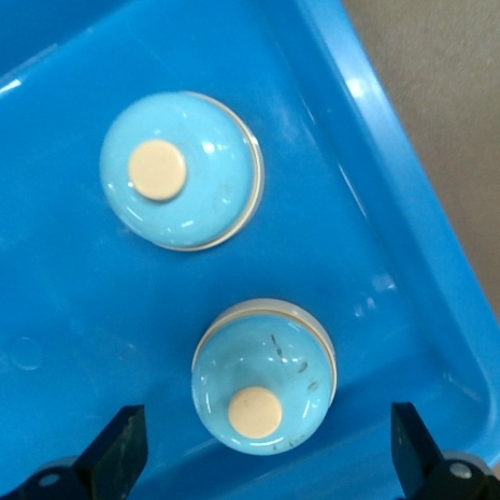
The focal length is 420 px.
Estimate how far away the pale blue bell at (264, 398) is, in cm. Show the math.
Real size ≈ 6.2 cm
Opposite edges: (264, 299), (264, 455)
Apparent size = 455 - 299 = 156 px
Depth = focal length * real size / apparent size = 420 * 6.2 / 156 = 16.7 cm
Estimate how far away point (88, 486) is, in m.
0.11
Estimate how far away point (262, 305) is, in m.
0.18
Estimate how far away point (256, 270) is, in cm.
19.1
